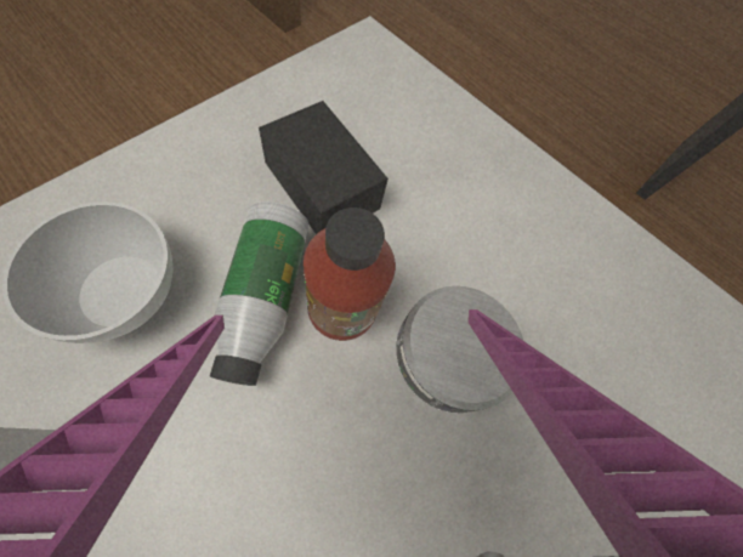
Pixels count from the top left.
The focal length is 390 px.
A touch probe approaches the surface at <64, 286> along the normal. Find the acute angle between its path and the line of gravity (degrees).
55

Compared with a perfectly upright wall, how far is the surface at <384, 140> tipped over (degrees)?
90

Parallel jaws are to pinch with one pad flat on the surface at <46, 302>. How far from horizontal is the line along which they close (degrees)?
25

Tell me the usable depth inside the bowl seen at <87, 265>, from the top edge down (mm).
45

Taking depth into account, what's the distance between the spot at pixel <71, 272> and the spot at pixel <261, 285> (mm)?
149

